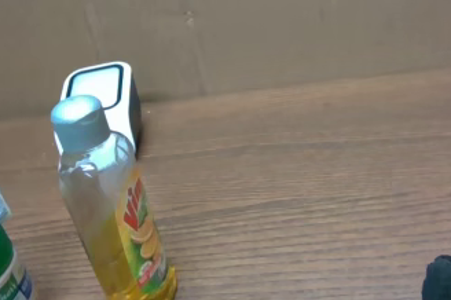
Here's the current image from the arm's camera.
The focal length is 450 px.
| the bottle at (101,183) distance along gripper axis | 0.15 m |
